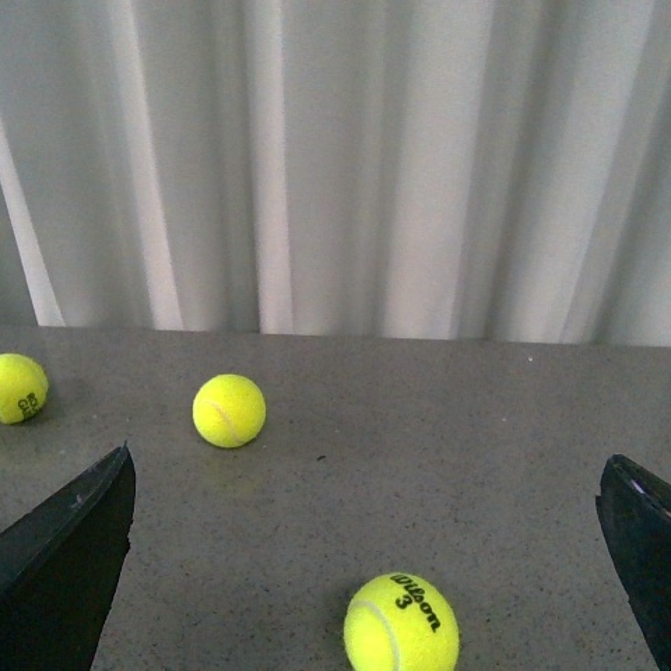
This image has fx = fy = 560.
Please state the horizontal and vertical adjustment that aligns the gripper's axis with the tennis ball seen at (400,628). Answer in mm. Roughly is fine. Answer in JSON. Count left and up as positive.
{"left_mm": -41, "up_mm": -226}

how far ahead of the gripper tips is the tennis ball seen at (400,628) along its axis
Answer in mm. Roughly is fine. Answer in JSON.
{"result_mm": 113}

